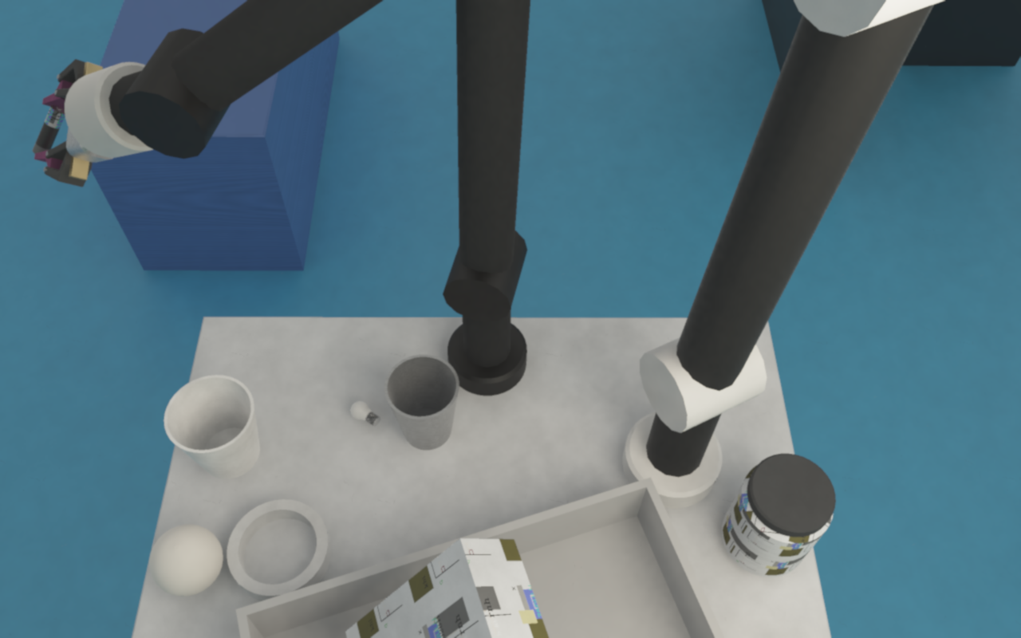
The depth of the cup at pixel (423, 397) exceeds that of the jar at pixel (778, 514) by 17.2 centimeters.
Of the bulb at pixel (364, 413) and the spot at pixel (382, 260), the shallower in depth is the bulb at pixel (364, 413).
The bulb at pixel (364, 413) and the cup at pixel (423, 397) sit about 6.5 centimeters from each other.
